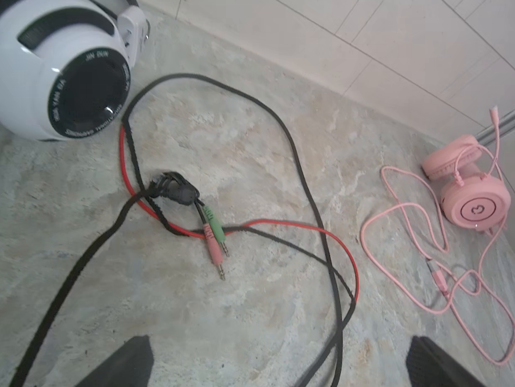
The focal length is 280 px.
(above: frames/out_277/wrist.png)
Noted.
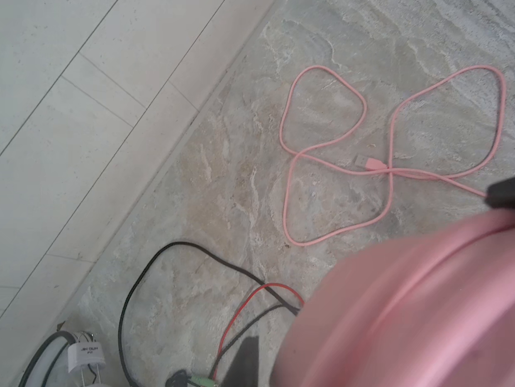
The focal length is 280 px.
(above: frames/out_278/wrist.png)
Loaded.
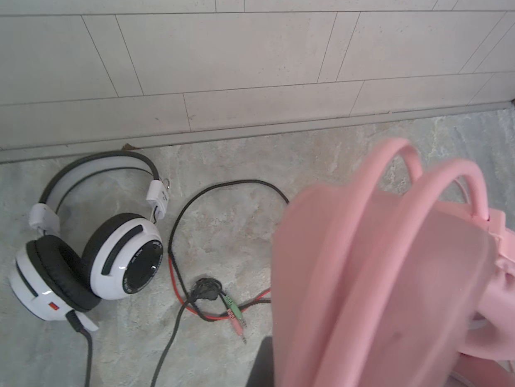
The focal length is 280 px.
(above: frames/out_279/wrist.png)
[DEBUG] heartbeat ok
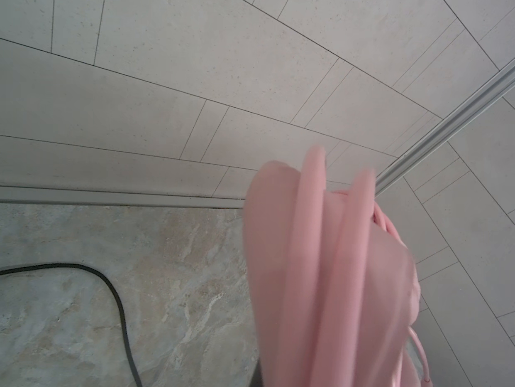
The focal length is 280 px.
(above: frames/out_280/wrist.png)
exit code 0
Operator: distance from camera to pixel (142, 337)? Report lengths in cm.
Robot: 37.6 cm
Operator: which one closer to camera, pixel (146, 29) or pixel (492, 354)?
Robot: pixel (146, 29)
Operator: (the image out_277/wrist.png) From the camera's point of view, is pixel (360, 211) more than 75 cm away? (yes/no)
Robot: no
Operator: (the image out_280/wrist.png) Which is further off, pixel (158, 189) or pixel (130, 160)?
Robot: pixel (158, 189)
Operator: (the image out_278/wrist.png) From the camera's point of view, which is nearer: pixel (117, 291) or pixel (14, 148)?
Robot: pixel (14, 148)
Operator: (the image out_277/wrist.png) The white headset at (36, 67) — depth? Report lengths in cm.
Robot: 16.7 cm
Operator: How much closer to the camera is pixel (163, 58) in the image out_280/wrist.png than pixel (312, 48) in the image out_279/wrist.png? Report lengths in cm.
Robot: 9.8 cm
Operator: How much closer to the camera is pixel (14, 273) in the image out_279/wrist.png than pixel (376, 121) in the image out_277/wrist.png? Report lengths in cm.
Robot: 22.4 cm
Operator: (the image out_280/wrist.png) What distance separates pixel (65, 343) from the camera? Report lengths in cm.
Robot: 33.7 cm
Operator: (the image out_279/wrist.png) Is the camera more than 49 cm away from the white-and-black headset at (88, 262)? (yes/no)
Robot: no
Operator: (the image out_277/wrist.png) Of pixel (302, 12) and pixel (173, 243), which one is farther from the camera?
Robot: pixel (302, 12)
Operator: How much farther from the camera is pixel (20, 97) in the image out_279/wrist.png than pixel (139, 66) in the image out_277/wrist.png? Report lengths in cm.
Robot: 11.7 cm
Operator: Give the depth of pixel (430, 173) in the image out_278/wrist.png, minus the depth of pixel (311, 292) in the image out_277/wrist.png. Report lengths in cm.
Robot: 5.7 cm
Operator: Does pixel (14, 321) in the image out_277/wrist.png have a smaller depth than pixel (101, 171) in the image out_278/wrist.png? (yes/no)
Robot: yes
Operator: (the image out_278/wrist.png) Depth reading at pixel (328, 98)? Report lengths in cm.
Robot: 43.4 cm
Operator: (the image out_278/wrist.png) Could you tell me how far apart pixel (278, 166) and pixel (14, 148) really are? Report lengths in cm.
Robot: 35.3 cm
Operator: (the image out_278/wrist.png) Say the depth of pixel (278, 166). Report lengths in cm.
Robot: 43.3 cm
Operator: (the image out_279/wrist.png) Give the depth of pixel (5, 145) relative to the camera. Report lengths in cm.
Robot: 50.1 cm
